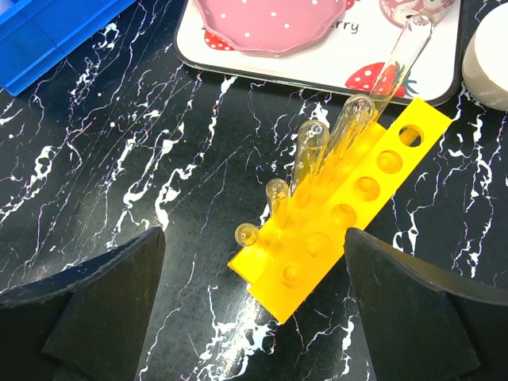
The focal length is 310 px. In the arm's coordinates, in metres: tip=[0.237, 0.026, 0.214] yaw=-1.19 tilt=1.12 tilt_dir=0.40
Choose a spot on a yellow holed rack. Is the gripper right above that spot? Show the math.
Yellow holed rack: pixel (290, 258)
Where the gripper would land: (265, 256)
Error right in the image ≈ 0.023 m
Error up in the image ≈ -0.006 m
Image right, in the arm's axes = (cos(yaw), sin(yaw)) = (cos(-1.19), sin(-1.19)) = (0.372, -0.928)
Image up, in the arm's axes = (-sin(yaw), cos(yaw)) = (0.928, 0.372)
Move = error right * image right + error up * image up = 0.023 * (0.372, -0.928) + (-0.006) * (0.928, 0.372) = (0.003, -0.024) m
Goal = tip + move = (0.237, 0.026) + (0.003, -0.024) = (0.240, 0.002) m
Distance to move = sqrt(0.003^2 + (-0.024)^2) = 0.024 m
Lined up (within 0.02 m)? 0.024 >= 0.02, so no
